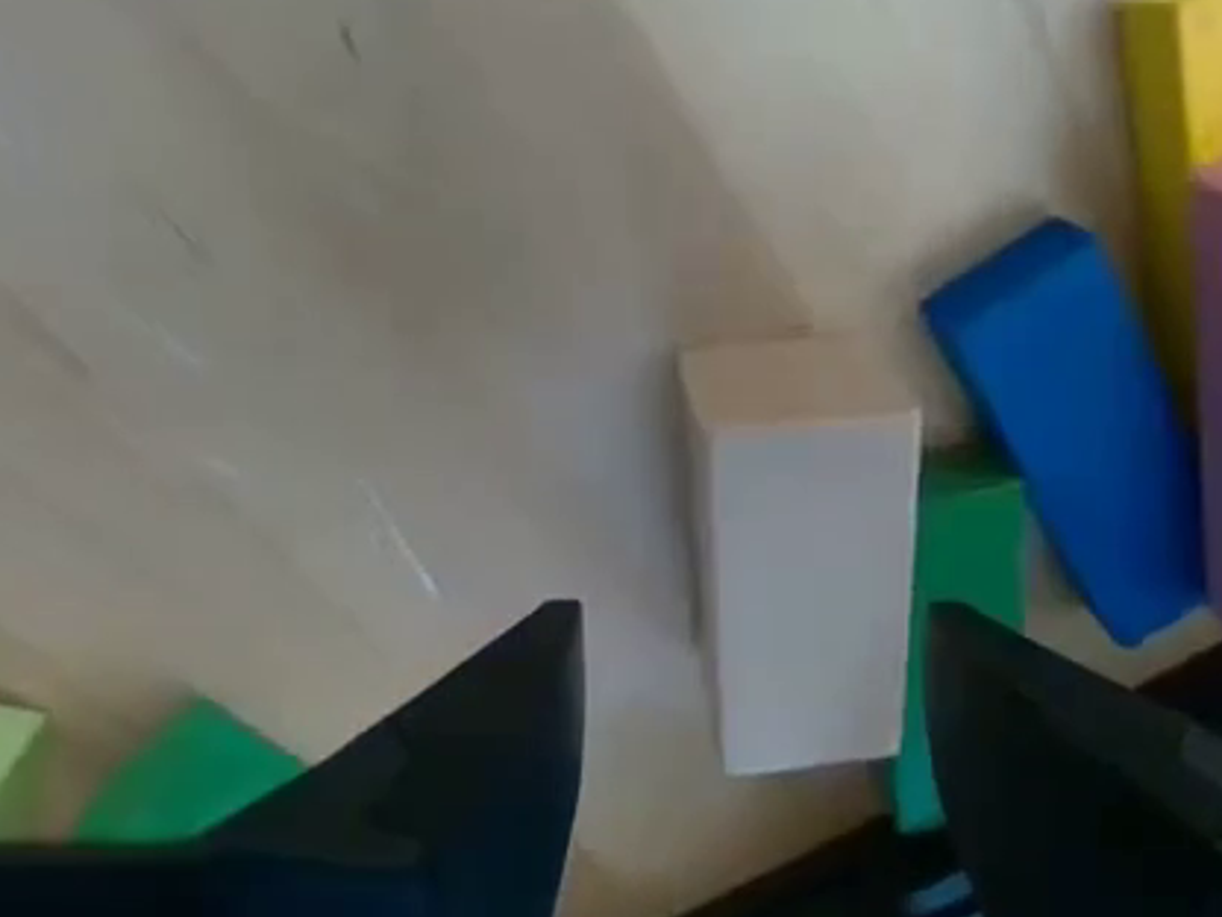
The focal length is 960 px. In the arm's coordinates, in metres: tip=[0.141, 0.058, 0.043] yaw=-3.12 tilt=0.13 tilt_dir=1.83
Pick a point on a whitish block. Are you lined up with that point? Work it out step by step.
Whitish block: pixel (800, 545)
Going straight down, the gripper lands at: (741, 526)
Error right in the picture ≈ 0.009 m
Error up in the picture ≈ -0.003 m
Picture right, in the arm's axes = (cos(yaw), sin(yaw)) = (cos(-3.12), sin(-3.12)) = (-1.000, -0.022)
Picture up, in the arm's axes = (-sin(yaw), cos(yaw)) = (0.022, -1.000)
Move = error right × picture right + error up × picture up = 0.009 × (-1.000, -0.022) + (-0.003) × (0.022, -1.000) = (-0.009, 0.003) m
Target = tip + move = (0.141, 0.058) + (-0.009, 0.003) = (0.132, 0.061) m
Distance to move = √((-0.009)² + 0.003²) = 0.009 m
Lined up (within 0.02 m)? 0.009 < 0.02, so yes
